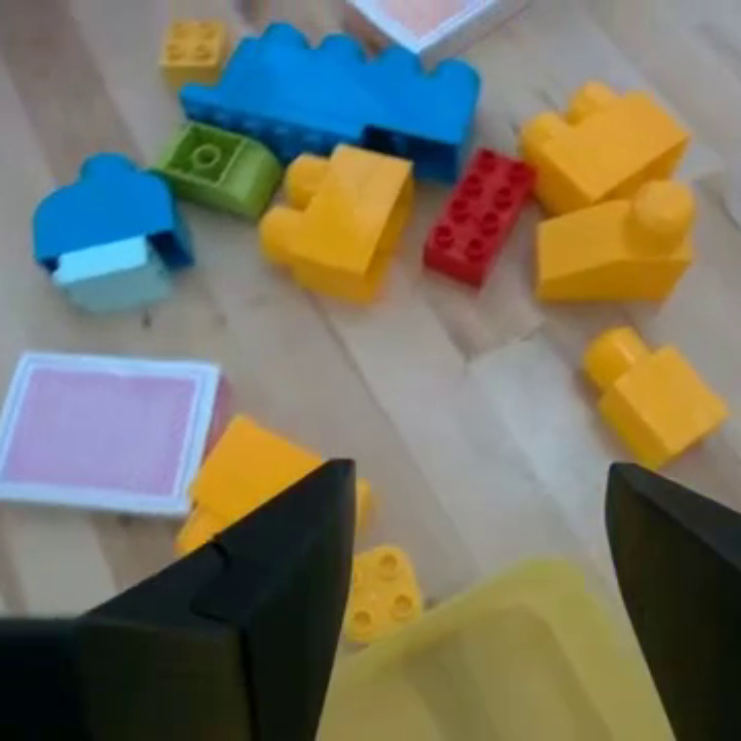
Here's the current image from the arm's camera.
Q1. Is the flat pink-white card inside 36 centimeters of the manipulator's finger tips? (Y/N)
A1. Y.

